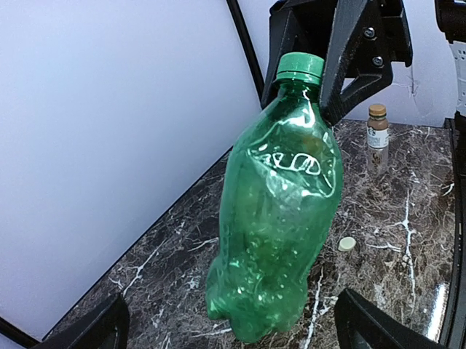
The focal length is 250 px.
Input: What is the position of the green bottle relative to the gripper's fingertip point, as x, y, z in centimeters with camera axes x right, y down, z forward?
Output: 2.3, -5.0, 1.6
